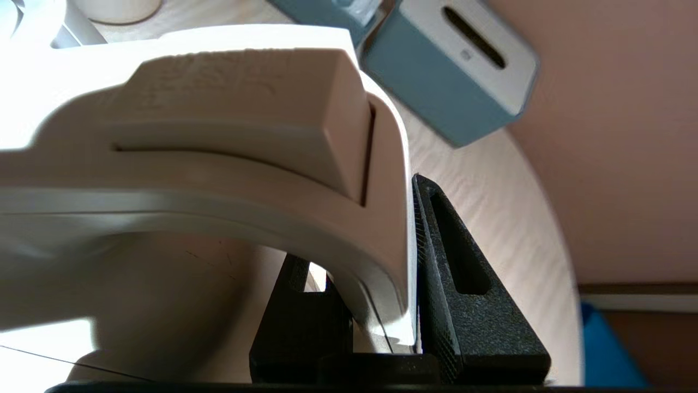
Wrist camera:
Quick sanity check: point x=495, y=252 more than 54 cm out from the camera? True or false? False.
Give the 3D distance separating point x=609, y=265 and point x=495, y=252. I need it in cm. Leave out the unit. 40.5
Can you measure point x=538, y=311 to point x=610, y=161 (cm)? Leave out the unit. 24.4
